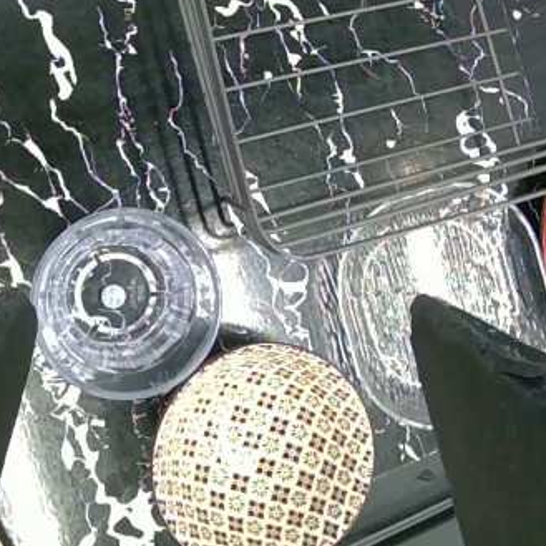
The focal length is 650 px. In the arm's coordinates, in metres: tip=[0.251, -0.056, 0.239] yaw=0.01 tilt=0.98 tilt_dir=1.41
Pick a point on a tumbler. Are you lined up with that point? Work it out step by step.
Tumbler: at (126, 299)
Going straight down, the gripper lands at: (134, 286)
Gap right in the image: about -0.004 m
Gap up in the image: about -0.007 m
Image right, in the arm's axes = (cos(yaw), sin(yaw)) = (cos(0.01), sin(0.01)) = (1.000, 0.010)
Image up, in the arm's axes = (-sin(yaw), cos(yaw)) = (-0.010, 1.000)
Move = gap right * image right + gap up * image up = -0.004 * (1.000, 0.010) + (-0.007) * (-0.010, 1.000) = (-0.004, -0.007) m
Target = tip + move = (0.251, -0.056) + (-0.004, -0.007) = (0.247, -0.063) m
Distance to move = sqrt((-0.004)^2 + (-0.007)^2) = 0.008 m
Lined up (within 0.02 m)? 0.008 < 0.02, so yes
